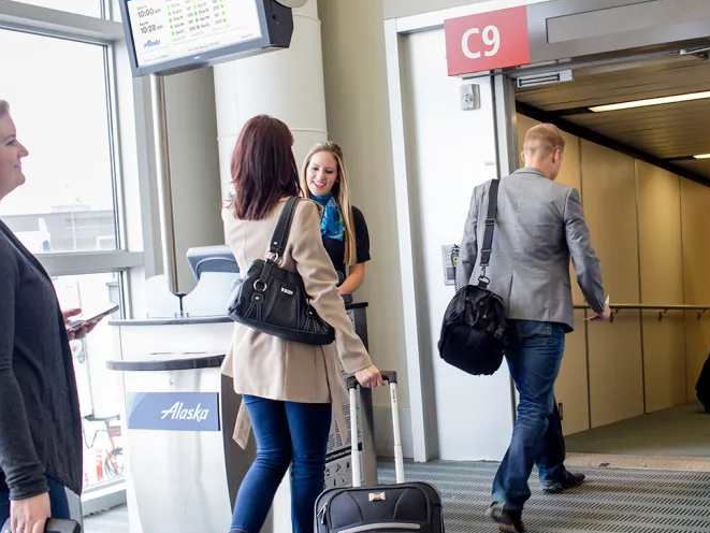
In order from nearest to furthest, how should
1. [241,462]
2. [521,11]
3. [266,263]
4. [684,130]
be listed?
[266,263] → [241,462] → [521,11] → [684,130]

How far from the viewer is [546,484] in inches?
178

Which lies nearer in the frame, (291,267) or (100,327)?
(291,267)

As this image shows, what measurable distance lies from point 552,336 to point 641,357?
13.6 ft

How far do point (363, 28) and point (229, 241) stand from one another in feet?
9.35

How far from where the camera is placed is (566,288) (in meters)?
4.06

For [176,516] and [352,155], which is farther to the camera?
[352,155]

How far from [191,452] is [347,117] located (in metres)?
2.59

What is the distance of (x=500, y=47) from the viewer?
495 centimetres

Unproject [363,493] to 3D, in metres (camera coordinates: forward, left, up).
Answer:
(2.47, -0.02, -0.58)

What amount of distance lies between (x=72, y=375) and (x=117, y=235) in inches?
141

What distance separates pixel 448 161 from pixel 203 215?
1.54m

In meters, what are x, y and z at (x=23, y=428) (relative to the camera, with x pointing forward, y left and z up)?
(1.79, 0.60, -0.29)

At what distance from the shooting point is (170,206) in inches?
169

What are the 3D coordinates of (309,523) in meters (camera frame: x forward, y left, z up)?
(3.09, 0.14, -0.82)

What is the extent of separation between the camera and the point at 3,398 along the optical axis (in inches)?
69.9

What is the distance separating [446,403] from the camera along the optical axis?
17.7 ft

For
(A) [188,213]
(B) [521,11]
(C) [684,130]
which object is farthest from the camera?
(C) [684,130]

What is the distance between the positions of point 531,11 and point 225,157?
189 centimetres

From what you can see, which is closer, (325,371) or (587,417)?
(325,371)

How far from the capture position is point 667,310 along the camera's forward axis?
841 cm

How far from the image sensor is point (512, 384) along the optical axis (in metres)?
5.18

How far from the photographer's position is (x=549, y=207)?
13.3 ft
